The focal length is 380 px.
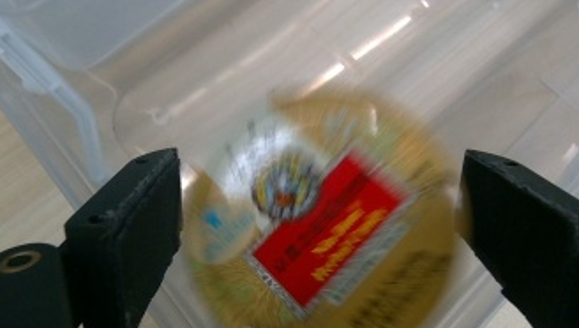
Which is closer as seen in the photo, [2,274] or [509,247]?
[2,274]

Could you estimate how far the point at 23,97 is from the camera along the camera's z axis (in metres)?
0.226

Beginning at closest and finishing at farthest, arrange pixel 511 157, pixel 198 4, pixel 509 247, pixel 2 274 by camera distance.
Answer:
pixel 2 274, pixel 509 247, pixel 511 157, pixel 198 4

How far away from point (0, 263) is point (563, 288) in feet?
0.316

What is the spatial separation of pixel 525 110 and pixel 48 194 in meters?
0.280

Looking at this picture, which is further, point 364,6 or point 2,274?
point 364,6

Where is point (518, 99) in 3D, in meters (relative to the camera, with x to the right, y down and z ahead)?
(0.137, -0.039, 0.229)

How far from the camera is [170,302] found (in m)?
0.197

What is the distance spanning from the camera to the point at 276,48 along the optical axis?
23.5cm

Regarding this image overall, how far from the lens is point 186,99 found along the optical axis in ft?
0.744

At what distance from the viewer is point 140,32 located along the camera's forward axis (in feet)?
0.779

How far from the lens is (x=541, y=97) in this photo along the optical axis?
229mm

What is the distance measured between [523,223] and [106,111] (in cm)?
21.8

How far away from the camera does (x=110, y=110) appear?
8.84 inches

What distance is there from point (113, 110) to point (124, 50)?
4.0 centimetres

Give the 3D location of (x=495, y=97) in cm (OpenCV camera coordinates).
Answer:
(12.4, -4.0, 22.9)

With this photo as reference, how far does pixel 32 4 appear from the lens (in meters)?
0.242

